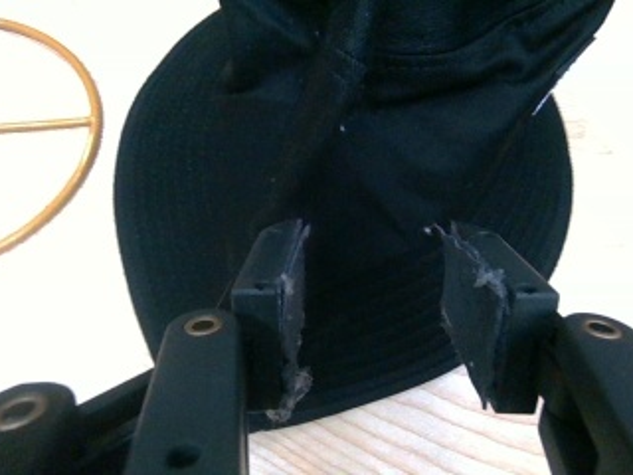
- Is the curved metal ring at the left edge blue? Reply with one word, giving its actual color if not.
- Gold
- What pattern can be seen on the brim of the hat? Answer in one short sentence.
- The brim has curved rows of stitching running along it.
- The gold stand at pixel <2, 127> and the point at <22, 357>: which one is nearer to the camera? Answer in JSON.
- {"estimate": "point at <22, 357>"}
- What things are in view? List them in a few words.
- Dark hat, gold ring with a bar, gripper, light wooden surface
